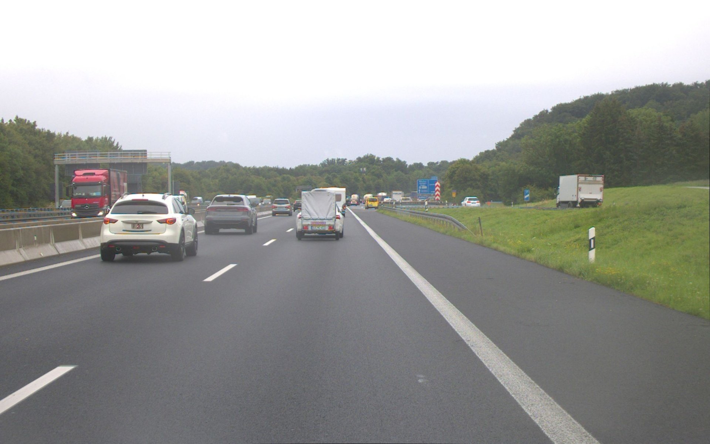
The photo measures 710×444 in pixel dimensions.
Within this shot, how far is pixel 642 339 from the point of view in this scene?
13.9 m

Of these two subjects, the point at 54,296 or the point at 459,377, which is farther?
the point at 54,296

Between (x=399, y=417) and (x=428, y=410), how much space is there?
318mm

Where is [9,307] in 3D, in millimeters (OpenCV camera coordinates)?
(-4732, 1225, 17447)

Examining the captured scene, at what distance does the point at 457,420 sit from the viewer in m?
8.83

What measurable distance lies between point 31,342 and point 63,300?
5.39 meters

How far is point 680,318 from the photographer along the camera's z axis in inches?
649

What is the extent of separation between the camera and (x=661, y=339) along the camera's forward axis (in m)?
14.0

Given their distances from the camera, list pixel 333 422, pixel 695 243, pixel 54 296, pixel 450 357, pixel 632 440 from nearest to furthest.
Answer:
pixel 632 440 → pixel 333 422 → pixel 450 357 → pixel 54 296 → pixel 695 243

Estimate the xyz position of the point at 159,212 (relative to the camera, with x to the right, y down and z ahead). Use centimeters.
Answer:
(-446, -11, 2929)

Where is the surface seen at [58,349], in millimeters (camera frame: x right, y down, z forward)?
(-2946, 1317, 12708)

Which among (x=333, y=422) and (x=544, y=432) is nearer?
(x=544, y=432)

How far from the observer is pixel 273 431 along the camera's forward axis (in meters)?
8.46

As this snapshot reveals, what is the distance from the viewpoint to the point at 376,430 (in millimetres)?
8397

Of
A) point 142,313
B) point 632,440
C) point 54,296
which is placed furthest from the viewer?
point 54,296

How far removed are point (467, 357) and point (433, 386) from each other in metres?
1.84

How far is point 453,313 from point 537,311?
4.03 ft

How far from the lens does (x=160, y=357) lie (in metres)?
12.2

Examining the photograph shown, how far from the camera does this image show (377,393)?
32.9 ft

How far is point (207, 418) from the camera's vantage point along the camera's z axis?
29.0ft

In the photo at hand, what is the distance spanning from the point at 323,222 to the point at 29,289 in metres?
25.0

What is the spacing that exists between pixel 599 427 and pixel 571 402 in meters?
1.03

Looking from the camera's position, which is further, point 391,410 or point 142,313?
point 142,313
